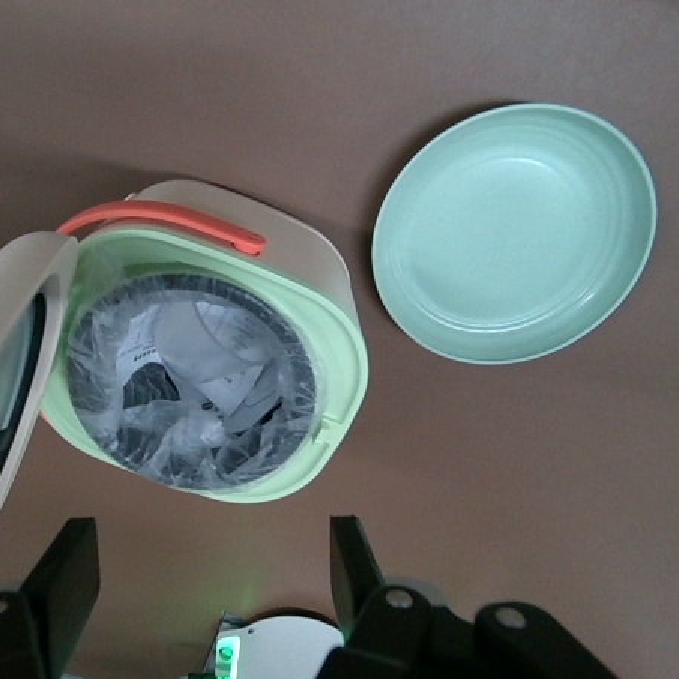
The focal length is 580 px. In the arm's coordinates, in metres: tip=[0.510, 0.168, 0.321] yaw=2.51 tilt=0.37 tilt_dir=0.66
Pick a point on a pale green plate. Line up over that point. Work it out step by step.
Pale green plate: at (516, 232)
Spot straight below the gripper: (270, 271)
Offset right in the picture ≈ 0.175 m
Offset up in the picture ≈ -0.024 m (measured parallel to the ground, though from here the point appears above the landing spot)
Picture right, in the arm's axes = (cos(yaw), sin(yaw)) = (cos(2.51), sin(2.51)) = (-0.807, 0.590)
Picture up, in the arm's axes = (-sin(yaw), cos(yaw)) = (-0.590, -0.807)
Move = offset right × picture right + offset up × picture up = 0.175 × (-0.807, 0.590) + (-0.024) × (-0.590, -0.807) = (-0.127, 0.123) m
Target = tip + move = (0.510, 0.168) + (-0.127, 0.123) = (0.383, 0.291) m
Length of the move = √((-0.127)² + 0.123²) = 0.177 m
Lined up before the move (within 0.02 m)? 0.177 ≥ 0.02, so no
